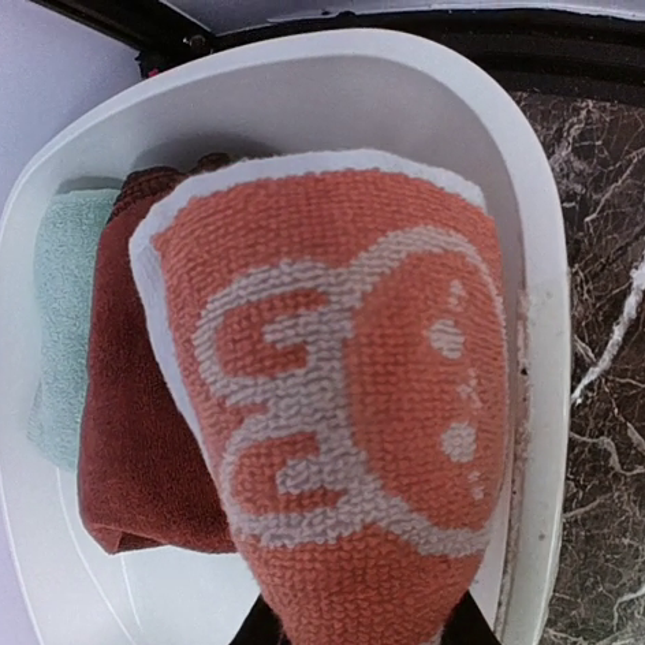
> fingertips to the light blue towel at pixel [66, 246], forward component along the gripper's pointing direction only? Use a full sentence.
Moving straight along its axis, the tool tip reaches the level of the light blue towel at pixel [66, 246] after 12.1 cm.
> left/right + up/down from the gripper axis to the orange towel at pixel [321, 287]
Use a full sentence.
The sideways and vertical offset from the gripper's axis to the orange towel at pixel [321, 287] is 0.6 cm left and 6.5 cm up.
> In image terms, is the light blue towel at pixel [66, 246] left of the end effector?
Yes
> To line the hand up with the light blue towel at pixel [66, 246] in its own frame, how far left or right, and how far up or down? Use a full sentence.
To center the light blue towel at pixel [66, 246] on the tool axis, the gripper moves 13.8 cm left and 4.2 cm up.
